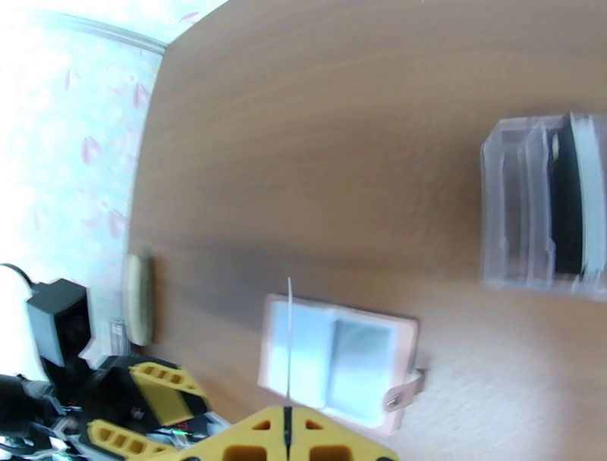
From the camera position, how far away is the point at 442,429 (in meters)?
0.211

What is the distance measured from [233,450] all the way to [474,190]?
22.9 centimetres

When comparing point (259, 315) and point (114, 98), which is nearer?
point (259, 315)

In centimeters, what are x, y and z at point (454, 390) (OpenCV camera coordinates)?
(12.4, 10.8, 21.1)

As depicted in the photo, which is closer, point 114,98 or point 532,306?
point 532,306

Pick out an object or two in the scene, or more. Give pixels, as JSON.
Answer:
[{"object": "clear plastic box", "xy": [532, 205]}]

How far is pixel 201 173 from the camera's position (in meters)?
0.431

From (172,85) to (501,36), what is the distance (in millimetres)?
573

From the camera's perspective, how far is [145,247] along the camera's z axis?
1.770 ft

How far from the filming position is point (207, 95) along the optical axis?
441 mm

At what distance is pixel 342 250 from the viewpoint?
0.285 meters

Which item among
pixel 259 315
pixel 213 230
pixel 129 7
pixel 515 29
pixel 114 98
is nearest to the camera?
pixel 515 29

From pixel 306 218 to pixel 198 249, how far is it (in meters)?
0.185

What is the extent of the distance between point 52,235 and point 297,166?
0.564m

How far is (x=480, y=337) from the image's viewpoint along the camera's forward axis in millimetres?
203

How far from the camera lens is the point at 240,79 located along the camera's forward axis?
1.286ft

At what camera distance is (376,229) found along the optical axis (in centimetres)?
26.4

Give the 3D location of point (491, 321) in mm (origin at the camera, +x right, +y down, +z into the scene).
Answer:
(143, 51, 199)
